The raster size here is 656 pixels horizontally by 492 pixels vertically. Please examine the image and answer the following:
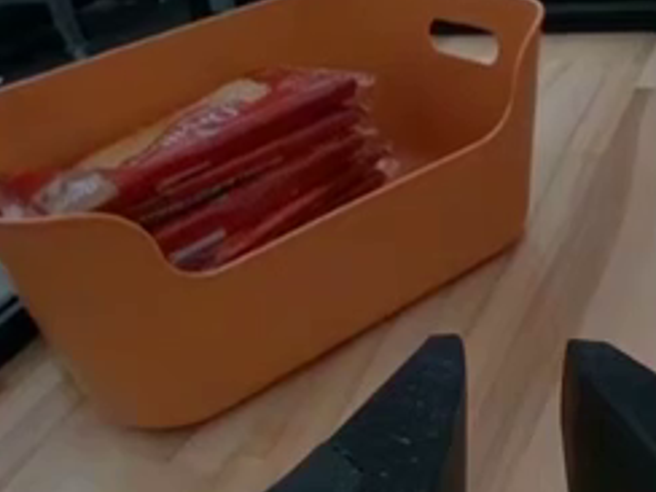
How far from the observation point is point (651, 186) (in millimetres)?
475

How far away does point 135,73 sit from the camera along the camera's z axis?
0.484 metres

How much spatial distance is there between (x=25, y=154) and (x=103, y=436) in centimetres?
15.2

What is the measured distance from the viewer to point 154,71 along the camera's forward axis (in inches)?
19.23

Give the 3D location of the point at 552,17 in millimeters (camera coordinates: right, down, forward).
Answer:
(193, -196, 724)

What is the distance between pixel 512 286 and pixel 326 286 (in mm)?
100

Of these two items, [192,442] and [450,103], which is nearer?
[192,442]

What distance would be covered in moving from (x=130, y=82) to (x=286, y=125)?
111mm

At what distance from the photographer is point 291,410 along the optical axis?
0.384m

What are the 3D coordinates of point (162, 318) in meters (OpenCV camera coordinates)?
(-0.062, 0.028, 0.348)

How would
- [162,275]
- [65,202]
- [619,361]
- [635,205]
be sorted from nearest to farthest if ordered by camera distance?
[619,361] < [162,275] < [65,202] < [635,205]

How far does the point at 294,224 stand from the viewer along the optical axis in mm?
420

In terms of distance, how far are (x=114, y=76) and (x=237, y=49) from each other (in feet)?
0.232

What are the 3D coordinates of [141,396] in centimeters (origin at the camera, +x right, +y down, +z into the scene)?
(-7.5, 6.2, 37.2)

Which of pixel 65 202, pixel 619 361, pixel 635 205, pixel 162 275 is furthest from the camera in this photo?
pixel 635 205

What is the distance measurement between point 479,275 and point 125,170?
17.7cm

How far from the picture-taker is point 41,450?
1.310ft

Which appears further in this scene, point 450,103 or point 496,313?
point 450,103

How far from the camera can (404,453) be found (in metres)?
0.073

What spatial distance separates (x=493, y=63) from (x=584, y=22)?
295 mm

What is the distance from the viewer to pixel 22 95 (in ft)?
1.499

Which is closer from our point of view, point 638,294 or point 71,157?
point 638,294

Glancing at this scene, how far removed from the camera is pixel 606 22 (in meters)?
0.703
